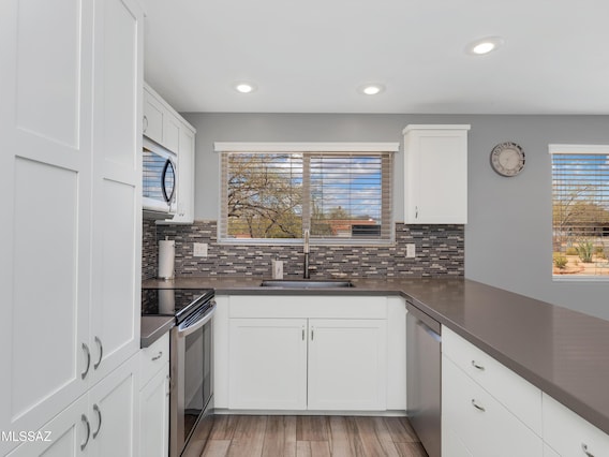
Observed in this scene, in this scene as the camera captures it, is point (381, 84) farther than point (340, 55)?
Yes

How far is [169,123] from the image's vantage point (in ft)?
8.44

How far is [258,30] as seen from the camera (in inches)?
75.2

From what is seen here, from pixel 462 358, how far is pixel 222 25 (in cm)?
194

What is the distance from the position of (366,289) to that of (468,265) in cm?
117

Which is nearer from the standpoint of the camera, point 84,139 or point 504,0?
point 84,139

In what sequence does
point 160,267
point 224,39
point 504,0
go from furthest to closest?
point 160,267 > point 224,39 > point 504,0

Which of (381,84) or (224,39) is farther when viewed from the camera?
(381,84)

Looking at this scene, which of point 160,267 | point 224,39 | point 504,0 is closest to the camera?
point 504,0

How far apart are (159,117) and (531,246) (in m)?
3.13

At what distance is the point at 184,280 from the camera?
9.77 ft

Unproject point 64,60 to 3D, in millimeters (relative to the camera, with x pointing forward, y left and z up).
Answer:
(960, 619, 433)

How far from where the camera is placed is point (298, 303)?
2.58 meters

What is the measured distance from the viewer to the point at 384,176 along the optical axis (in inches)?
130

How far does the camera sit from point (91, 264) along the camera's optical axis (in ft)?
3.55

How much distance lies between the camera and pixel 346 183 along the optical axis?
3.30m

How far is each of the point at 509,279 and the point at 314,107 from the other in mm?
2216

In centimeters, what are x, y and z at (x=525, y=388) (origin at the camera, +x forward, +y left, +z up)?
(114, -67, -49)

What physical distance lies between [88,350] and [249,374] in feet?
5.45

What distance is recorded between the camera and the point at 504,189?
3233mm

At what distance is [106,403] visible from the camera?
119 cm

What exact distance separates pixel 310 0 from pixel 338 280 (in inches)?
80.8

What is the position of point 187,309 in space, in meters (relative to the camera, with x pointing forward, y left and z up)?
(1.93, 0.61, -0.42)
